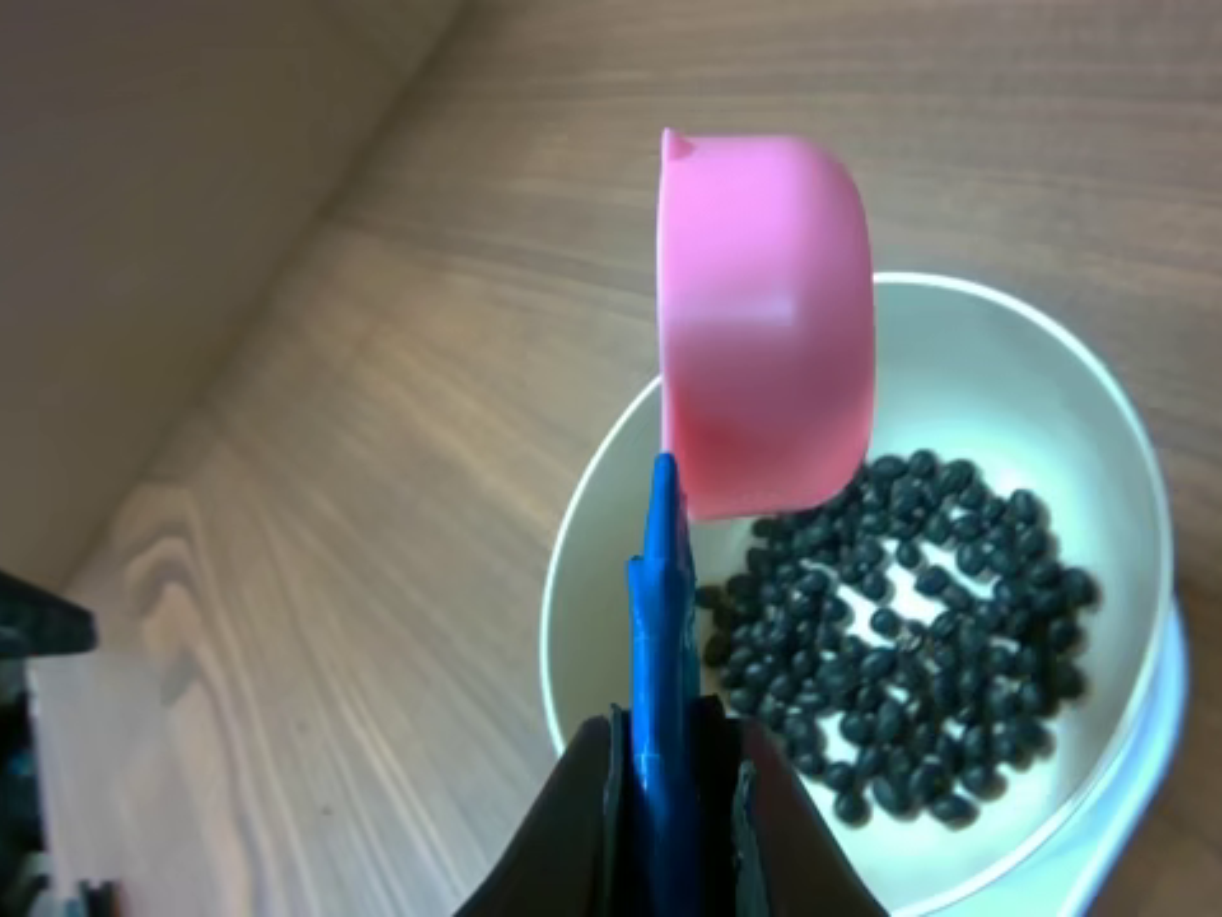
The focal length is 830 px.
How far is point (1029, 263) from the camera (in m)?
0.320
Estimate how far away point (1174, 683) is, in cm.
21.9
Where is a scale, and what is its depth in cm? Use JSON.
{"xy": [1078, 862], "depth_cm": 21.3}
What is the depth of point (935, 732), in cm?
22.6
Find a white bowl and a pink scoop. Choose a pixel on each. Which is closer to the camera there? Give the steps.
White bowl: at (999, 393), depth ~ 23.0 cm
Pink scoop: at (767, 334), depth ~ 12.2 cm
Comparison: 12.2 < 23.0
Closer: pink scoop
